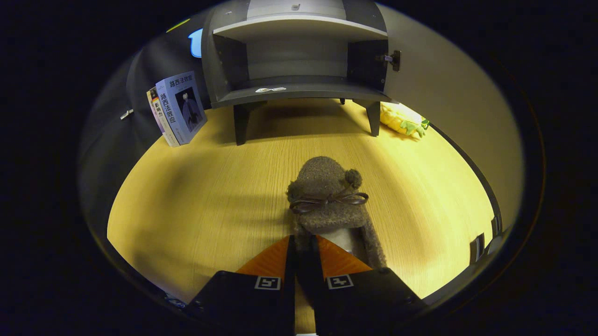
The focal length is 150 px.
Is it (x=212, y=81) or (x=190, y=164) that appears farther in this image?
(x=190, y=164)

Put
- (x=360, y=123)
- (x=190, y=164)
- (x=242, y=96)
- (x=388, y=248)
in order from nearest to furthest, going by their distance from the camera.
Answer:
(x=388, y=248) → (x=242, y=96) → (x=190, y=164) → (x=360, y=123)

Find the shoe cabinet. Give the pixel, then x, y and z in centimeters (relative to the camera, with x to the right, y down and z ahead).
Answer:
(299, 88), at (-0.6, -16.9, 22.5)

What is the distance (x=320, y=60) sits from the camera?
0.35 meters

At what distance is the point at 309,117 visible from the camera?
0.39 m

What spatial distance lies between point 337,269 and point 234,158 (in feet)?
0.89

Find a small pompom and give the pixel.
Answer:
[353,178]

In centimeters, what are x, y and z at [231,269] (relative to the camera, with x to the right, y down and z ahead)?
(-8.9, 13.8, 14.0)

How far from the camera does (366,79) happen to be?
0.29 m

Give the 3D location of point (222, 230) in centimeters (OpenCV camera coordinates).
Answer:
(-11.1, 9.0, 17.7)

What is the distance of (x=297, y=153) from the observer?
0.939 feet

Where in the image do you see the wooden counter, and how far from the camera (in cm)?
(196, 200), 20.6 cm

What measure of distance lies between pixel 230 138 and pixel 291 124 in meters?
0.15

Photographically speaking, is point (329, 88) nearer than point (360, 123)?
Yes

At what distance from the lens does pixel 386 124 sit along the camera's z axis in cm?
36.5

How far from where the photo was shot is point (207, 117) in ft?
1.42

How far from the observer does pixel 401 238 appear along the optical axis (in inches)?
6.56

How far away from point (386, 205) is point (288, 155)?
0.20 meters

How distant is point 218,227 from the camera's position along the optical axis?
180 mm

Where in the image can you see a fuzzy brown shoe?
[327,200]

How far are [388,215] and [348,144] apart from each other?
18.7 cm
